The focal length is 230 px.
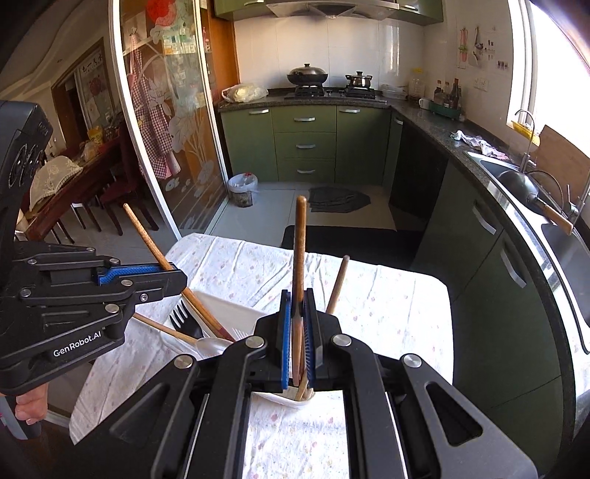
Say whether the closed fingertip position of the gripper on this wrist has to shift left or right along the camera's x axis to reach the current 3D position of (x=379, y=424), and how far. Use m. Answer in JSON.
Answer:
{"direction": "right", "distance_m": 0.021}

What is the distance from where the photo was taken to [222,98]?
4.873ft

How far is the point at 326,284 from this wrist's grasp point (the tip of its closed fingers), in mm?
263

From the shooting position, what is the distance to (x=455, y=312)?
0.609 meters

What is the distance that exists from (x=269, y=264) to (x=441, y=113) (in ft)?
5.277

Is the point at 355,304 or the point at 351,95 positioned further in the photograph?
the point at 351,95

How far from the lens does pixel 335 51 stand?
4.655ft

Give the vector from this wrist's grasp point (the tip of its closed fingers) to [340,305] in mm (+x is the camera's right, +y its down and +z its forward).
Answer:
(76, 63, 224)

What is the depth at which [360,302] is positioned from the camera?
0.353m

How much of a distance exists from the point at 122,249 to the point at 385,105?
2351mm

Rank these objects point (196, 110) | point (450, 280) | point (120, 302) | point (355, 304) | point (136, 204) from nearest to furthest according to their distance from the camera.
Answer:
point (120, 302) → point (355, 304) → point (450, 280) → point (196, 110) → point (136, 204)

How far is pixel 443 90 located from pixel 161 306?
1953mm

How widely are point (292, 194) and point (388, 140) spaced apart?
907 mm

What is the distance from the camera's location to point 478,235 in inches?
20.27

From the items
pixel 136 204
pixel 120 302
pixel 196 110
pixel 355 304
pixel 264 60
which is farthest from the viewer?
pixel 136 204

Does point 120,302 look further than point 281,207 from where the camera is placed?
No

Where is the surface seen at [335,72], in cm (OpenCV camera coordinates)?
(37.4, -151.5, 156.4)

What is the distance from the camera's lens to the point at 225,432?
39 mm

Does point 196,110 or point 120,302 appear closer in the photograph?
point 120,302

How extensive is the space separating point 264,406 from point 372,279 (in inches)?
10.72

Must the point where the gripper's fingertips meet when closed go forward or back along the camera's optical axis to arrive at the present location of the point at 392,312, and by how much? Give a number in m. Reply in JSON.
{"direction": "forward", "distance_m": 0.203}

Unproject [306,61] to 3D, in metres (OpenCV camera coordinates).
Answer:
(0.120, -1.599, 1.526)

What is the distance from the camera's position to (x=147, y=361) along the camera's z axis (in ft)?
0.928

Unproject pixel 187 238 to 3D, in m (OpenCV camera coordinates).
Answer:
(-0.249, -0.011, 0.497)

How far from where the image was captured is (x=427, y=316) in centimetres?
31.7

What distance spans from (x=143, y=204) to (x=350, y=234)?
1.668 m

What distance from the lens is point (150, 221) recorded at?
1.643m
